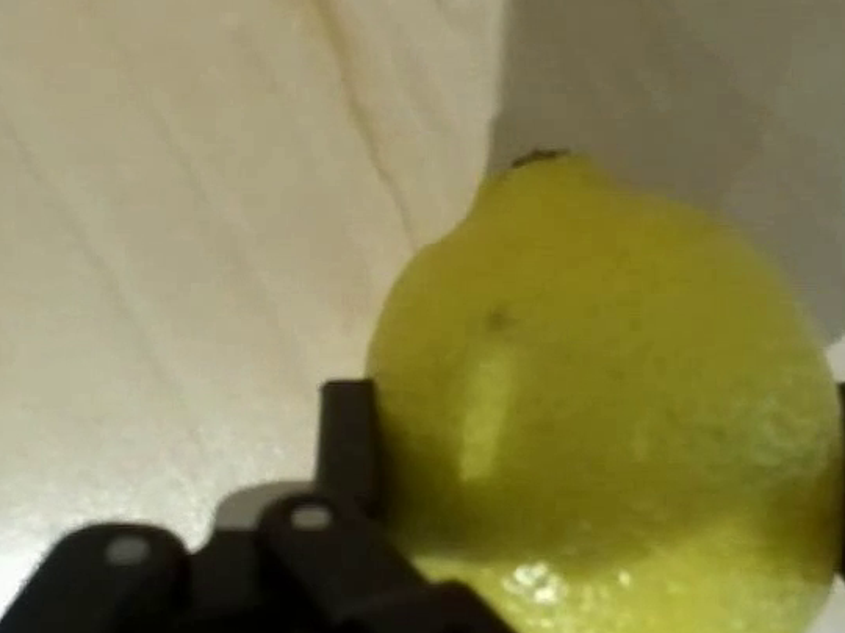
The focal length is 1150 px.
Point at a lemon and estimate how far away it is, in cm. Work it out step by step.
Position in the image: (611, 410)
Opposite edges: (404, 270), (827, 589)
Span in pixels = √((827 − 404)² + (589 − 270)²) = 530 px
True span ≈ 6.6 cm
Depth = focal length × true span / span in pixels = 1150 × 6.6 / 530 = 14.3 cm
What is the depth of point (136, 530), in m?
0.12
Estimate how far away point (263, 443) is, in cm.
21.9
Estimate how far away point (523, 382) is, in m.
0.14
